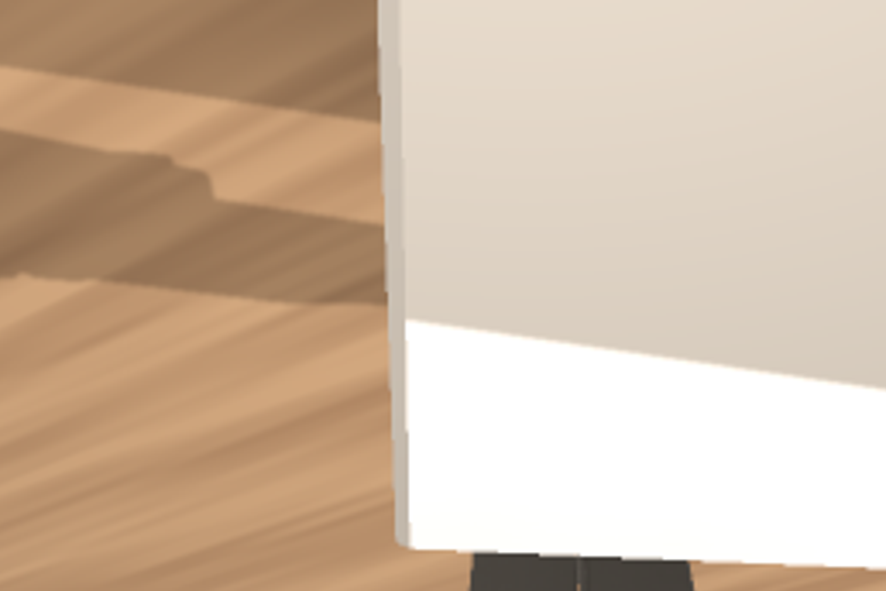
Input: In this image, how far are the gripper's fingertips from the cube?
Output: roughly 8.1 cm
Input: The spot at (1, 204) within 3.5 cm of the fingers' ends? Write 1 for yes and 0 for no.
Output: 0
